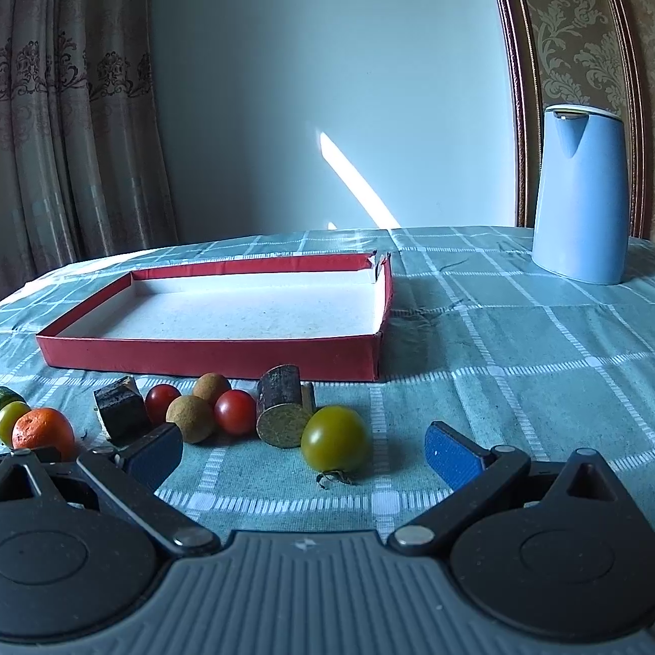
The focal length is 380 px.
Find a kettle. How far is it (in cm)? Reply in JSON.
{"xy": [584, 198], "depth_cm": 34.8}
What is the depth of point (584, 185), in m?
0.34
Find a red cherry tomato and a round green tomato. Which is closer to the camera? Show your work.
Red cherry tomato: at (234, 410), depth ≈ 21.1 cm
Round green tomato: at (334, 442), depth ≈ 17.2 cm
Compare the depths: 17.2 < 21.1
Closer to the camera: round green tomato
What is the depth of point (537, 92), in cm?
68.6
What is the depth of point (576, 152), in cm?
33.2
